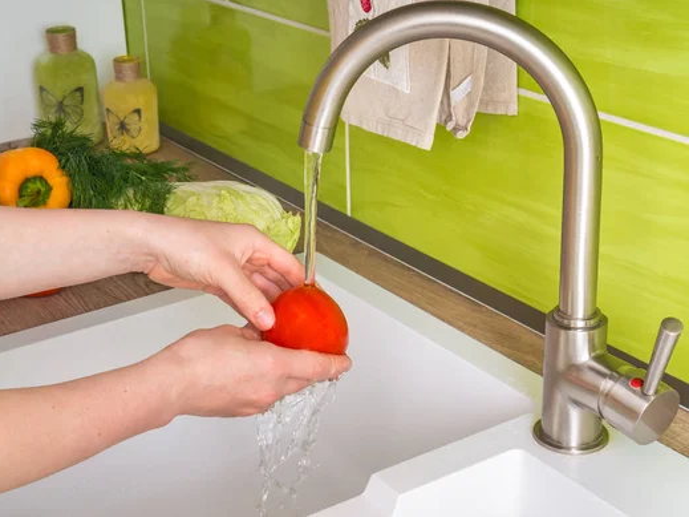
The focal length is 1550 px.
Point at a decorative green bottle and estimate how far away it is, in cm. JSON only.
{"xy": [68, 84], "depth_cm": 203.5}
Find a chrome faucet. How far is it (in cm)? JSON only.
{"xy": [578, 312], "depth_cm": 129.9}
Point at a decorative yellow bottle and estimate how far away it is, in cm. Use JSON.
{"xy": [130, 108], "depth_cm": 199.3}
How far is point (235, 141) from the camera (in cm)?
192.3
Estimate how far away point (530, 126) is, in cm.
145.3
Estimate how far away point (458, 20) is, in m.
1.227
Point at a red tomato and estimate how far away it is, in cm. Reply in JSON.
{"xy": [308, 322], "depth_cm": 131.7}
